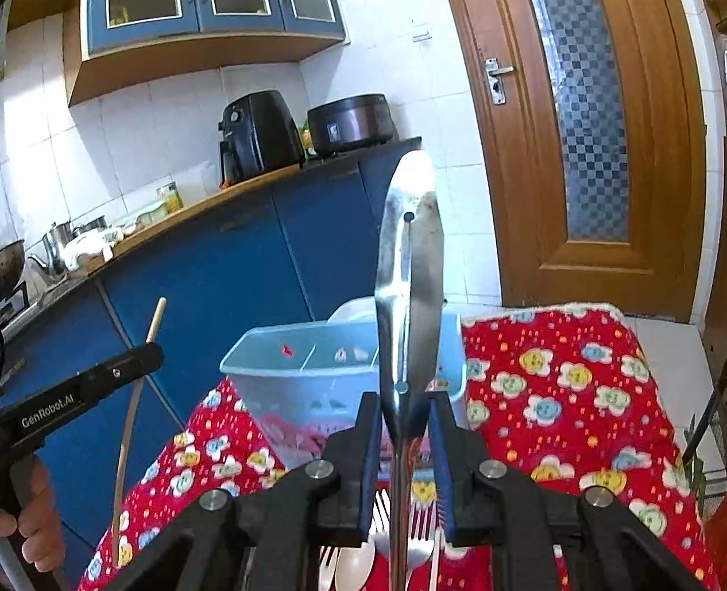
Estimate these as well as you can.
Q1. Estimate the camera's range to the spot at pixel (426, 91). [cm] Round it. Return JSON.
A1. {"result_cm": 123}

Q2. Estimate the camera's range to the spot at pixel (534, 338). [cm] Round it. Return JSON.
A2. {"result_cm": 39}

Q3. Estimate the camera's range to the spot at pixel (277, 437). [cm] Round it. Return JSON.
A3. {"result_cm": 29}

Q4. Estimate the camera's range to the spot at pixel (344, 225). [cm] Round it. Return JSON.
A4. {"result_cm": 107}

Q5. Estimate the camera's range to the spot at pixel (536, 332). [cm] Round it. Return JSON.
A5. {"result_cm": 39}

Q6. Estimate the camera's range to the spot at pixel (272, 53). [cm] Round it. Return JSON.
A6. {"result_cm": 119}

